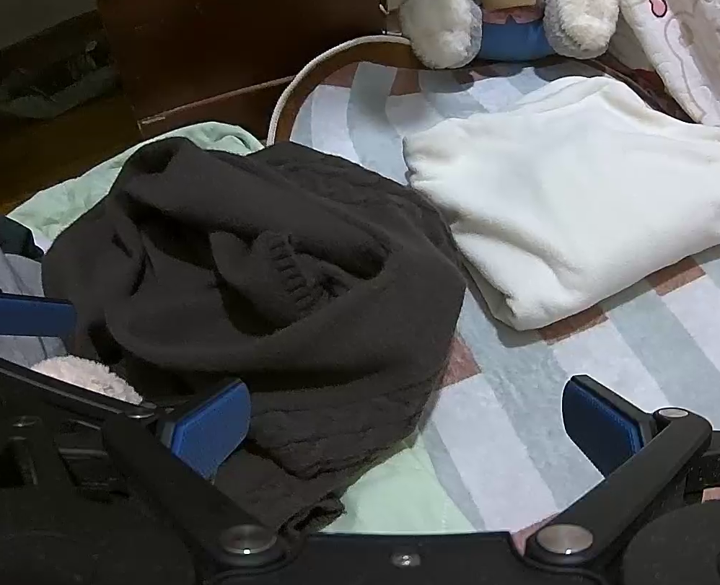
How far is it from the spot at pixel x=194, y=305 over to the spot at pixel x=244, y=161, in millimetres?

135 mm

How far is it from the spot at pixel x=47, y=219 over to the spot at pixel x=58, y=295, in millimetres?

235 mm

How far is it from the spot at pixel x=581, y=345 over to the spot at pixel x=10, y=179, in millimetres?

888 mm

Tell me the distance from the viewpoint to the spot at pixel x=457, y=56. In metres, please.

0.674 m

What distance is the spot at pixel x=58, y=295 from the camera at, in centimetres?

43.3 cm

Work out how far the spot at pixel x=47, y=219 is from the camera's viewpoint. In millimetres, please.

605 mm

